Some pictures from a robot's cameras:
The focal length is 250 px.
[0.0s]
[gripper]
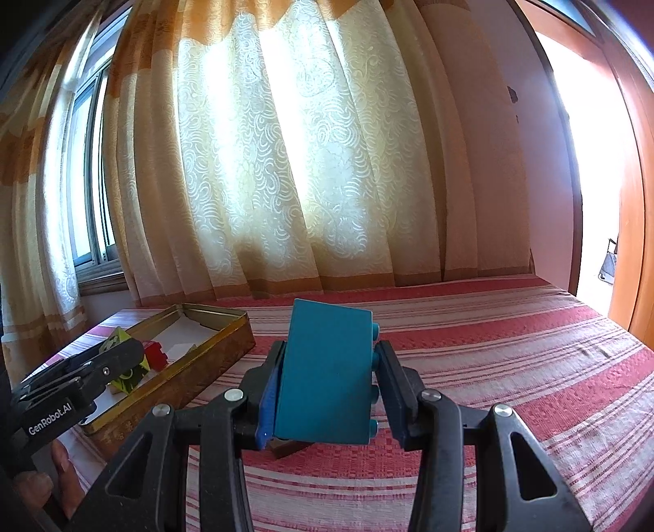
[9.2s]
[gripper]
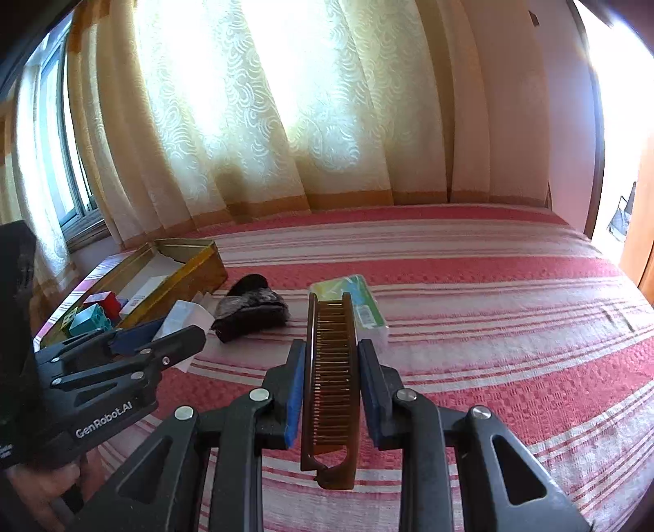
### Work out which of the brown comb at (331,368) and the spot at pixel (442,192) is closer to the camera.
the brown comb at (331,368)

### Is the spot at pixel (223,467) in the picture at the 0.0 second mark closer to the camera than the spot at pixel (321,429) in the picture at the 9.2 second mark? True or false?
true

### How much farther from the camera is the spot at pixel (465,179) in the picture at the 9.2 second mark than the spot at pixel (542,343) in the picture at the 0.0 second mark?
13.6 cm

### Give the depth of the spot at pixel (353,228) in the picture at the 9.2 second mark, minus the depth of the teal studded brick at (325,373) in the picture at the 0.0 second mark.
27.8 cm

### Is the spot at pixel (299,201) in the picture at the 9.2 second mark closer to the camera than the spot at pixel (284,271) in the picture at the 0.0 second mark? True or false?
true

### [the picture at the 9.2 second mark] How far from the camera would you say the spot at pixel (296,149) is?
39.2 cm

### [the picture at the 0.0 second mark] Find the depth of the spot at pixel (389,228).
49.2 cm

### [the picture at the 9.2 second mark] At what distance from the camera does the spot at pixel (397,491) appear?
10.0 cm

